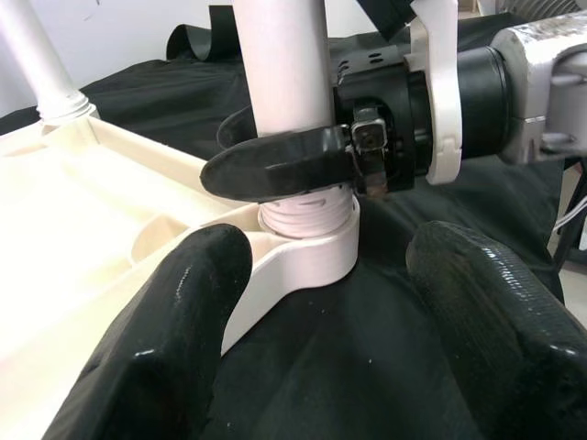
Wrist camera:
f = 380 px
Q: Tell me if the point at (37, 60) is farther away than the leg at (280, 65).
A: Yes
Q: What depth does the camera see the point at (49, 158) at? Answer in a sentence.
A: Its depth is about 30.6 cm.
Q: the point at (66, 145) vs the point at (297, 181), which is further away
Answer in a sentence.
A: The point at (66, 145) is deeper.
